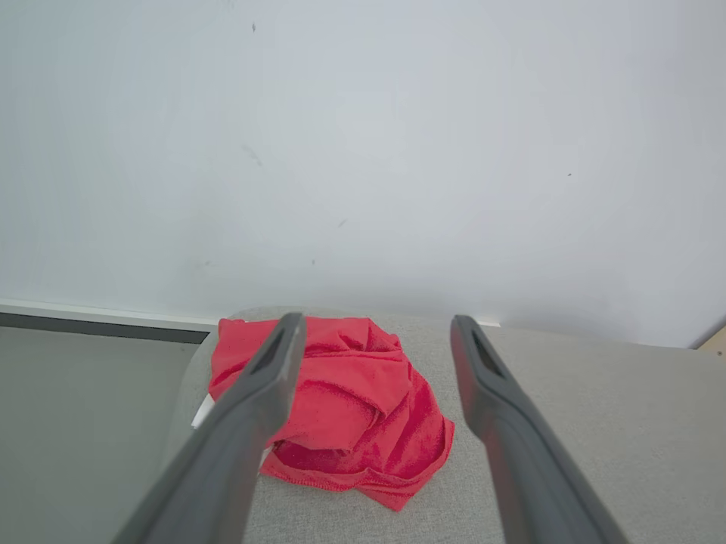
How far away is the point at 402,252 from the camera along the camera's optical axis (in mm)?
589

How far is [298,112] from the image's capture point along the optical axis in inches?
18.03

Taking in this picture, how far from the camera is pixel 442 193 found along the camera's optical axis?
530 mm

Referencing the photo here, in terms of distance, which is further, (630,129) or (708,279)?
(708,279)

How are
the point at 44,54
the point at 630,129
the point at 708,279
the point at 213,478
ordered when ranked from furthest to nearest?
the point at 708,279, the point at 630,129, the point at 44,54, the point at 213,478

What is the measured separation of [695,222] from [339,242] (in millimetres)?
601

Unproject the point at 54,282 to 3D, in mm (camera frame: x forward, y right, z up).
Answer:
(578, -473, -16)

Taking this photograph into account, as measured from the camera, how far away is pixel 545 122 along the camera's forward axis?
0.48m

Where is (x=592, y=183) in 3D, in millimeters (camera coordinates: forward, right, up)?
(537, 338, 131)

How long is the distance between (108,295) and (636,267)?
0.90 metres

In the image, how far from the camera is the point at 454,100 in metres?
0.46

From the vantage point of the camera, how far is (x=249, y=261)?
0.58 metres

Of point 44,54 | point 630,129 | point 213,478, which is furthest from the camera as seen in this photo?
point 630,129

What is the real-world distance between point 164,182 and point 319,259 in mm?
228

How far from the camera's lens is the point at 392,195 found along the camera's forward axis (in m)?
0.53

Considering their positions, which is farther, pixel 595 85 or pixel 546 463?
pixel 595 85

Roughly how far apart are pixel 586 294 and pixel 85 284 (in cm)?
86.2

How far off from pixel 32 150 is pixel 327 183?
0.36m

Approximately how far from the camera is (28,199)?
50.6 centimetres

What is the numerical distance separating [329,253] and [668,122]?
51.1 centimetres

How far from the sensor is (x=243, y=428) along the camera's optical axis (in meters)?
0.07

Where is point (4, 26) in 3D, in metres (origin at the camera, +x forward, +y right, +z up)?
(0.397, -0.374, 0.257)

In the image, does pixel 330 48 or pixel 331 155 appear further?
pixel 331 155
